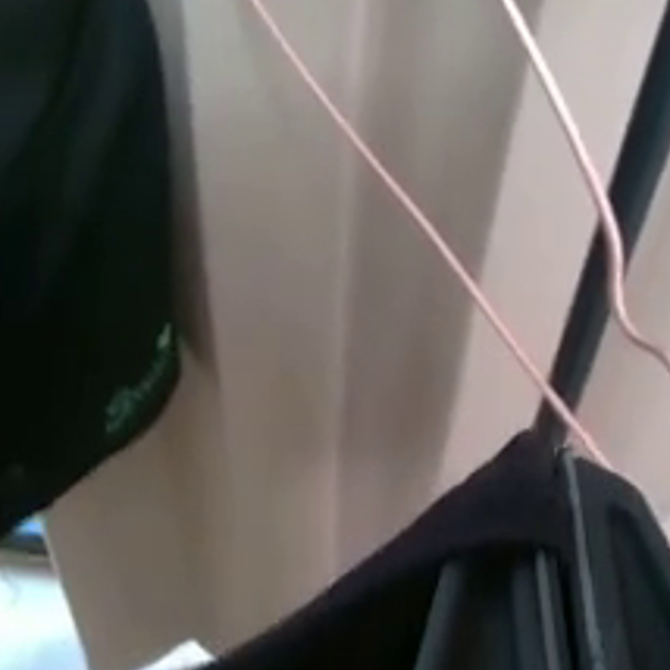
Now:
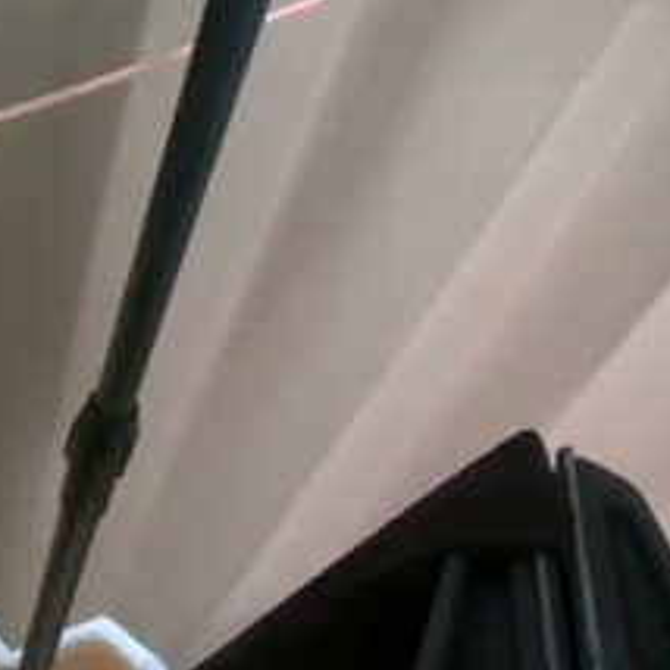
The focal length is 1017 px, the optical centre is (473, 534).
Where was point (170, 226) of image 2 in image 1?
[588, 319]
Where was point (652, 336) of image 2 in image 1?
out of view
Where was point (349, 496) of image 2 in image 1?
out of view
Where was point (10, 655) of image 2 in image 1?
out of view
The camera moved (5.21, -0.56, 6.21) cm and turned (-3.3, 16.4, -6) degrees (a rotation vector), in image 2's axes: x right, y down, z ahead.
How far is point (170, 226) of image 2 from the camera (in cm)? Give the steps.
Same point in image 1: (588, 319)
Lens distortion: small
Without the rotation = (588, 319) rotated by (3.3, -16.4, 6) degrees = (320, 253)
Shift in x = 320 - 170 = 150 px
Pixels from centre = 320 - 473 = -153 px
Depth = (focal length * move right - pixels from centre * move ahead) / shift = (1017 * 5.21 - (-153) * 6.21) / 150 = (5298.57 - (-950.13)) / 150 = 6248.7 / 150 = 41.7 cm
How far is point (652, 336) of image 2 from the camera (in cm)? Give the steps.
Same point in image 1: out of view, so can't triangulate
Depth ~ 80.7 cm
